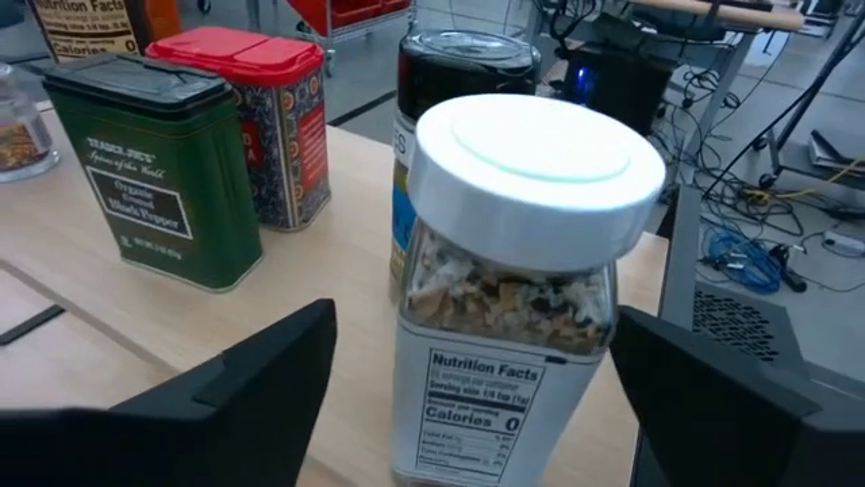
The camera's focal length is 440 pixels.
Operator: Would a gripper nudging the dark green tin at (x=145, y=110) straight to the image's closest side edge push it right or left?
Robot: left
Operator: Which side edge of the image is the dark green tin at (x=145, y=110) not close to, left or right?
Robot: right
